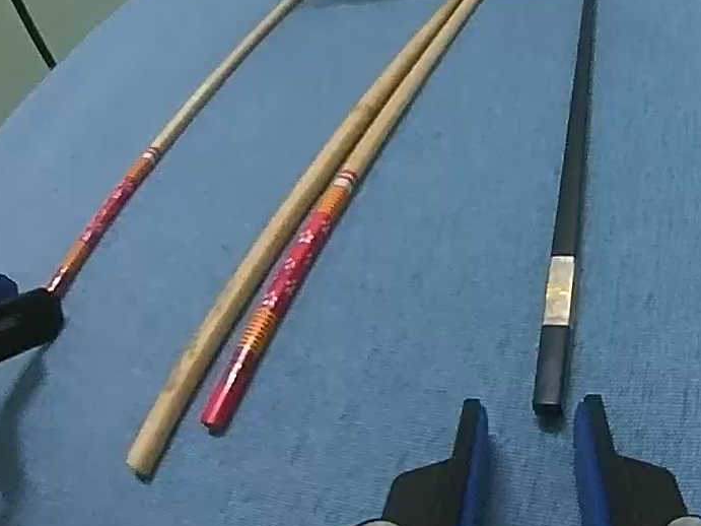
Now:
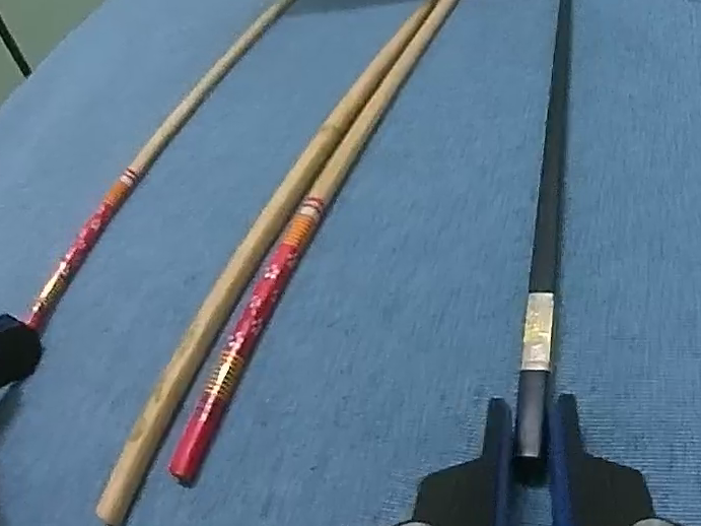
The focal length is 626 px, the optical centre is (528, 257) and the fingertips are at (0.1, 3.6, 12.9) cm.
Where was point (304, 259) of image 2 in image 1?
[337, 226]
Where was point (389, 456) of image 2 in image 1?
[416, 403]
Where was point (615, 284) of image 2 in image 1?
[627, 252]
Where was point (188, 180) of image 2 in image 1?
[215, 159]
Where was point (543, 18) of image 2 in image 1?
[565, 11]
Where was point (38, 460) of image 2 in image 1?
[66, 417]
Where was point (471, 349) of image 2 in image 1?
[494, 308]
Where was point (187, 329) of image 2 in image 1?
[221, 291]
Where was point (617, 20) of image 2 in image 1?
[633, 13]
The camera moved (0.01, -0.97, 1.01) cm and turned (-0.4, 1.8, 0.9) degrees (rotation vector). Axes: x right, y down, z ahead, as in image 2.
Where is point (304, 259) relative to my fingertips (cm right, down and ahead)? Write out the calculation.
Match in image 1: (337, 226)
Lens distortion: small
Without the rotation = (337, 226) rotated by (0.4, -1.8, -0.9) degrees = (315, 224)
Shift in y = 224 - 259 = -35 px
Pixels from centre = 224 - 257 = -33 px
Depth = (focal length * move down - pixels from centre * move ahead) / shift = (626 * (-0.97) - (-33) * 1.01) / (-35) = (-607.22 - (-33.33)) / (-35) = -573.89 / (-35) = 16.4 cm
Right of the camera ~ -6.1 cm
Down from the camera ~ 0.1 cm
Offset = (right, down, depth) - fingertips = (-6.1, 0.1, 16.4) - (0.1, 3.6, 12.9) = (-6.2, -3.5, 3.5) cm
Is that point where the fingertips would close? no
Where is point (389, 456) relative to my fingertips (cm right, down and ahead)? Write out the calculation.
Match in image 1: (416, 403)
Lens distortion: too large to triangulate
Estimated depth ~ 12.7 cm
Right of the camera ~ -3.0 cm
Down from the camera ~ 4.3 cm
Offset = (right, down, depth) - fingertips = (-3.0, 4.3, 12.7) - (0.1, 3.6, 12.9) = (-3.1, 0.7, -0.2) cm
Is that point where the fingertips would close? maybe
